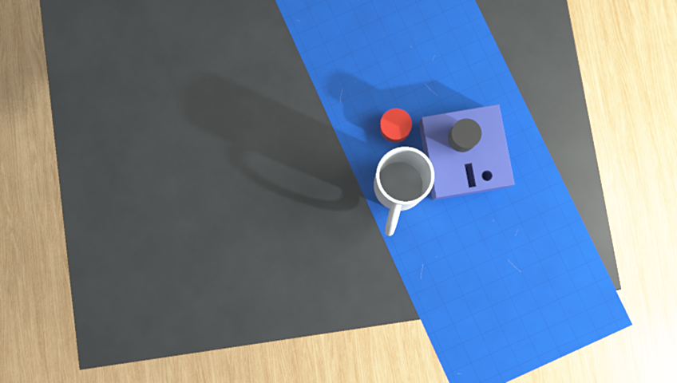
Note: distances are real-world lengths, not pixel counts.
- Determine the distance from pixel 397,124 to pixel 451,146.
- 76 mm.
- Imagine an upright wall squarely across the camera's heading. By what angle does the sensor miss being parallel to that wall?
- 84 deg.
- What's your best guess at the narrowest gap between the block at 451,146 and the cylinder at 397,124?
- 12 mm.
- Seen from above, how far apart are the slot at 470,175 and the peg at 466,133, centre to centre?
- 48 mm.
